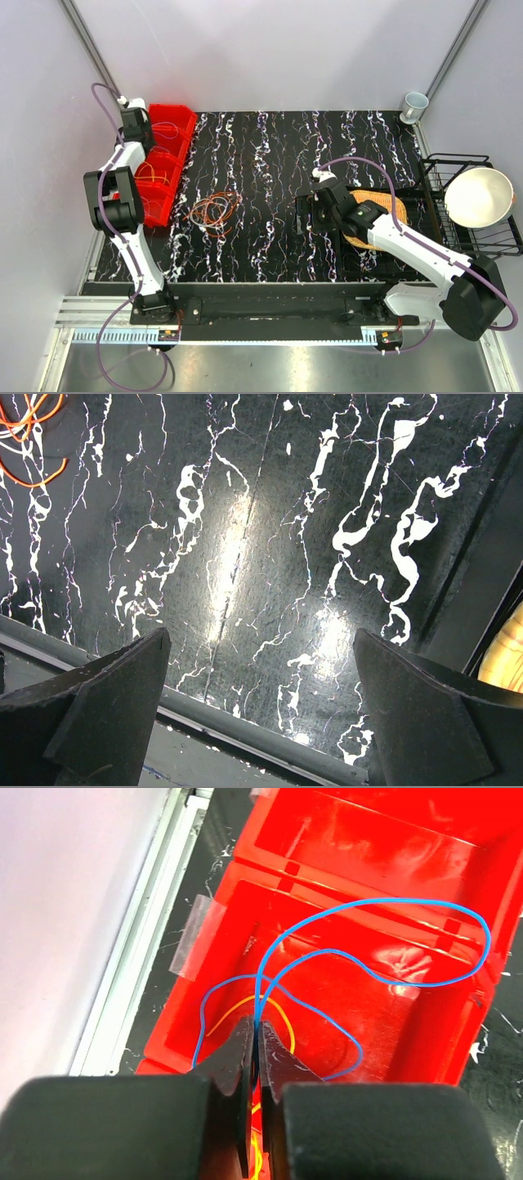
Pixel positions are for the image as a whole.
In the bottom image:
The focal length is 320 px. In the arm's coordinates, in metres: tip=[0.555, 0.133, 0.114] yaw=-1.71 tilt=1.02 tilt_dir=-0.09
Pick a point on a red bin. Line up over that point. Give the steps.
Red bin: pixel (409, 1029)
Going straight down, the gripper lands at: (258, 1028)
Error right in the image ≈ 0.101 m
Error up in the image ≈ 0.002 m
Image right, in the arm's axes = (cos(yaw), sin(yaw)) = (cos(-1.71), sin(-1.71)) = (-0.139, -0.990)
Image up, in the arm's axes = (-sin(yaw), cos(yaw)) = (0.990, -0.139)
Move = error right × image right + error up × image up = 0.101 × (-0.139, -0.990) + 0.002 × (0.990, -0.139) = (-0.012, -0.100) m
Goal = tip + move = (0.555, 0.133) + (-0.012, -0.100) = (0.543, 0.033) m
Distance to move = √((-0.012)² + (-0.100)²) = 0.101 m
Lined up before the move (within 0.02 m)? 0.101 ≥ 0.02, so no
